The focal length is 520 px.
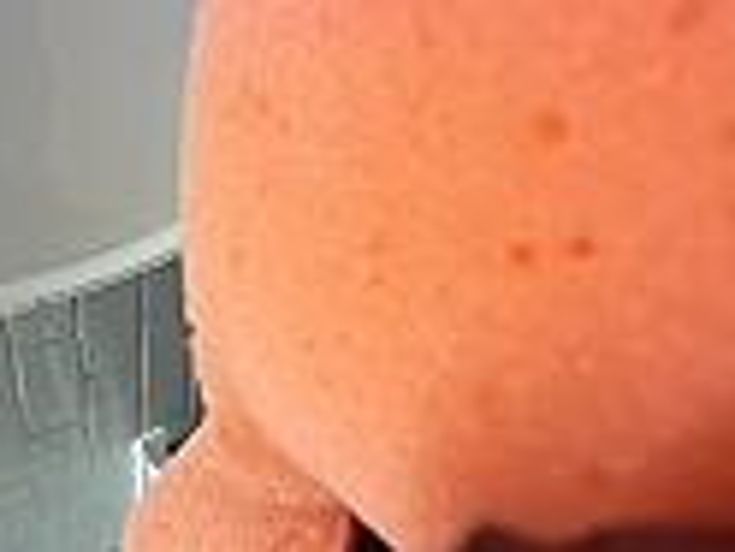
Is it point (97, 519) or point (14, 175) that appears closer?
point (14, 175)

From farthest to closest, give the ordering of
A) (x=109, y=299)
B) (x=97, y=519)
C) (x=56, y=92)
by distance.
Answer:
1. (x=97, y=519)
2. (x=109, y=299)
3. (x=56, y=92)

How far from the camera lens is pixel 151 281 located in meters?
0.670

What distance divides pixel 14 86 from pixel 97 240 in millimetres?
92

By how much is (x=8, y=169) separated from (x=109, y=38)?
8.9 centimetres

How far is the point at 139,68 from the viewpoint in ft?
0.914

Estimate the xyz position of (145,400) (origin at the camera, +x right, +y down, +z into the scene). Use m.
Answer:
(-0.349, 0.196, 0.782)

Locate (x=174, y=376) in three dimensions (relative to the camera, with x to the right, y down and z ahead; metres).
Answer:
(-0.305, 0.160, 0.795)

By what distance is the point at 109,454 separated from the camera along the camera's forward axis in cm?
79.5

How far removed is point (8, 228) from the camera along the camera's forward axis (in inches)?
10.78

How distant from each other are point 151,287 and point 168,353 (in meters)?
0.132

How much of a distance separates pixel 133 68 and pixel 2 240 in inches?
4.78

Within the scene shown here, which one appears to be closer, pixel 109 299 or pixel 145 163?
pixel 145 163

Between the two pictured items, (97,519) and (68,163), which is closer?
(68,163)

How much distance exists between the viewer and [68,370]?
66.8cm

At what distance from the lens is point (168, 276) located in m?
0.682

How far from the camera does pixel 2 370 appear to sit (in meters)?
0.613

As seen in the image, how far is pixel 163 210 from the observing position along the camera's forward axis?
0.314 metres

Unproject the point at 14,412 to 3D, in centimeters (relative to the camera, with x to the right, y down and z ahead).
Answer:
(-47.3, 18.3, 65.2)

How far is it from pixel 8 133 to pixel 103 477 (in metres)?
0.728

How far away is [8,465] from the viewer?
68.7 centimetres

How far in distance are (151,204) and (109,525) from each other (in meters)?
0.806

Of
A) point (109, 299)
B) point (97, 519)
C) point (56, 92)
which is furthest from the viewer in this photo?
point (97, 519)
